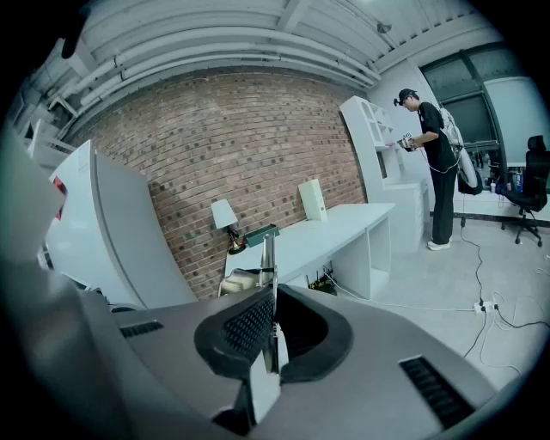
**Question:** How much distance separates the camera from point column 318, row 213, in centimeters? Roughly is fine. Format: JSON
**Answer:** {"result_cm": 101}

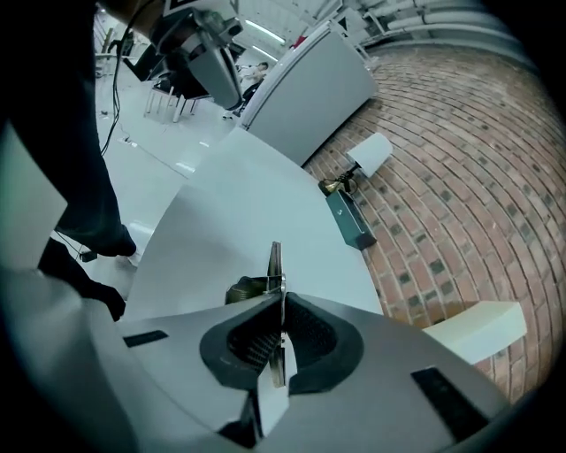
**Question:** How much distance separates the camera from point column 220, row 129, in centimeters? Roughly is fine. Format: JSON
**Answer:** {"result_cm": 214}

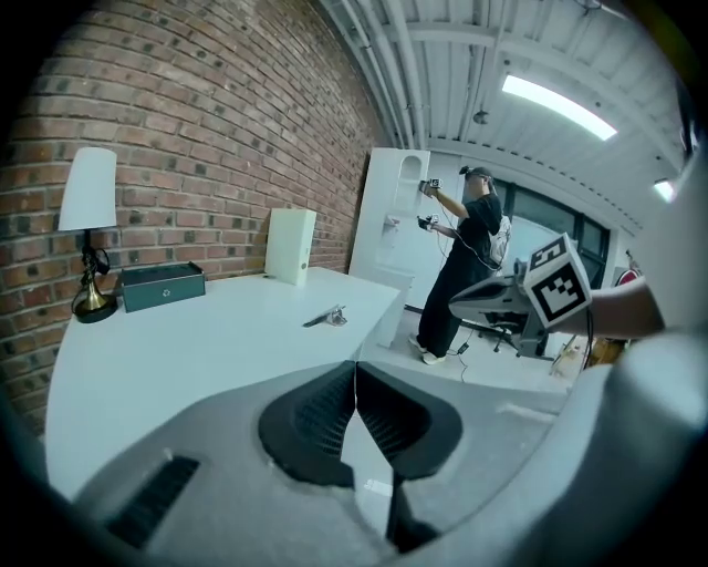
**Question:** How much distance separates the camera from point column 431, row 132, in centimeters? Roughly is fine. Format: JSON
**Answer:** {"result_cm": 205}

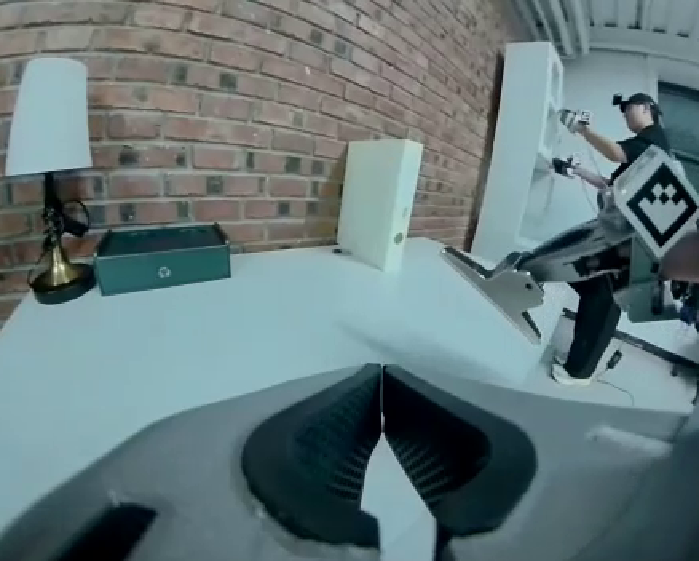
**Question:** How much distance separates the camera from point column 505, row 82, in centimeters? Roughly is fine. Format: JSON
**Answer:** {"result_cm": 92}

